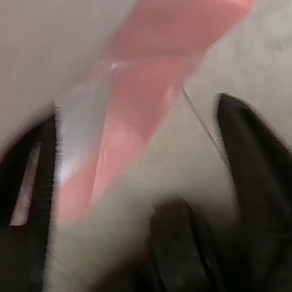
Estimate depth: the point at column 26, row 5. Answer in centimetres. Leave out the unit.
32.7
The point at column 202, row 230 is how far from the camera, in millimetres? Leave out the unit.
508
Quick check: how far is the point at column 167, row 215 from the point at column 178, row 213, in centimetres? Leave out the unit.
1.5
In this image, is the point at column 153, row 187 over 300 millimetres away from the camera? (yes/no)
Yes
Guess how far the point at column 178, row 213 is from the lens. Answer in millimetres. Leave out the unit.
507
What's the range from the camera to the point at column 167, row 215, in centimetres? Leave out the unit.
51.3
